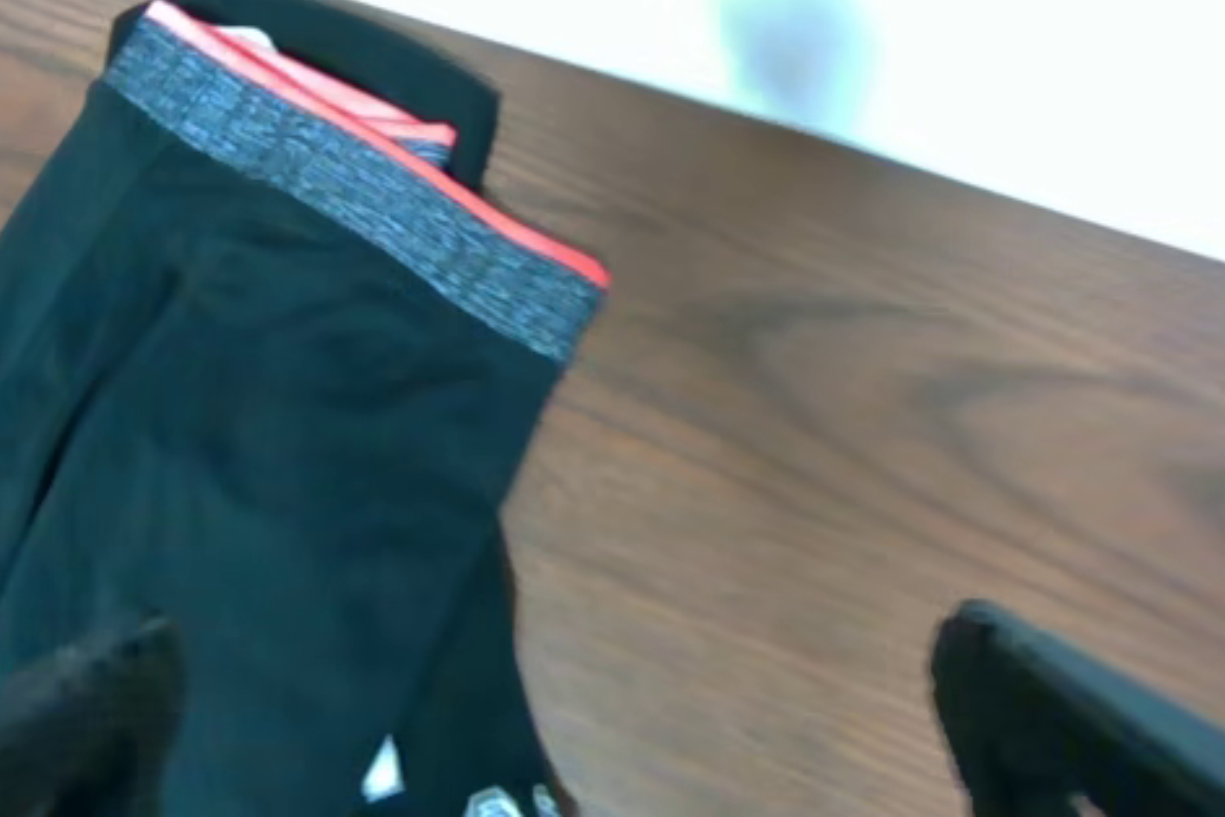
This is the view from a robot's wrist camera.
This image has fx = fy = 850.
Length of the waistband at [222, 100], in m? 0.225 m
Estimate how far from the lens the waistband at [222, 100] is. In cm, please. 34.4 cm
